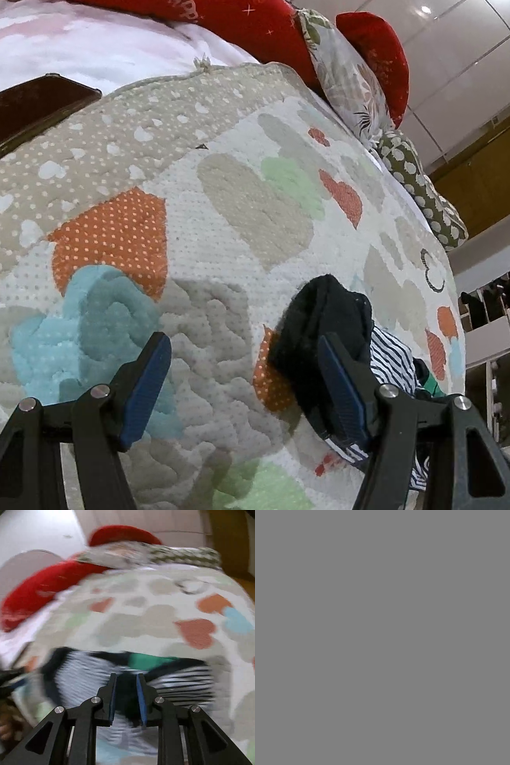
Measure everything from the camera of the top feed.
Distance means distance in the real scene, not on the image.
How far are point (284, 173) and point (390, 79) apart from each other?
0.732 metres

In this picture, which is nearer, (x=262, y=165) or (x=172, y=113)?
(x=172, y=113)

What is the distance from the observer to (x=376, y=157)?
0.661 metres

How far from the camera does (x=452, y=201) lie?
2.297 m

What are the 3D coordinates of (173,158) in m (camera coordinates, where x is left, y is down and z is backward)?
(0.067, -0.080, -0.206)

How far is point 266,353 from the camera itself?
170 millimetres

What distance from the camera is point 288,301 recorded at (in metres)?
0.206

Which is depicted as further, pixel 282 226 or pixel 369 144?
pixel 369 144

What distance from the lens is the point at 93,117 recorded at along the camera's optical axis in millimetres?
171

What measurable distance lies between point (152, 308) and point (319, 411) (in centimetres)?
12.3

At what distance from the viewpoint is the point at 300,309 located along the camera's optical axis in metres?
0.189

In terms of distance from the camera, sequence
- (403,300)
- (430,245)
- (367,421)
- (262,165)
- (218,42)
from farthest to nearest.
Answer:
(430,245) → (218,42) → (403,300) → (262,165) → (367,421)

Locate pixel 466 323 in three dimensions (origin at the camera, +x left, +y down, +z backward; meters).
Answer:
(-1.854, 0.572, -1.773)

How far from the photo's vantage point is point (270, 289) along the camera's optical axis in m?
0.202

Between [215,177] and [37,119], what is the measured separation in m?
0.162

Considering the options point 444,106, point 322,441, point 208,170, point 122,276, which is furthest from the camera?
point 444,106

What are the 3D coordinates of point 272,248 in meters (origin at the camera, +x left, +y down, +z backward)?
(-0.015, -0.006, -0.225)

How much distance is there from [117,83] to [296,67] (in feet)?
1.670

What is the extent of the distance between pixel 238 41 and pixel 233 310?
22.88 inches

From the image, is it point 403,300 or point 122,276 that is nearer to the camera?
point 122,276

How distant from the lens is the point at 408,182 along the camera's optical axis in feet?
2.180

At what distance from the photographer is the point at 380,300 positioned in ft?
0.982

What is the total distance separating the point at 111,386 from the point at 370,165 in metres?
0.621
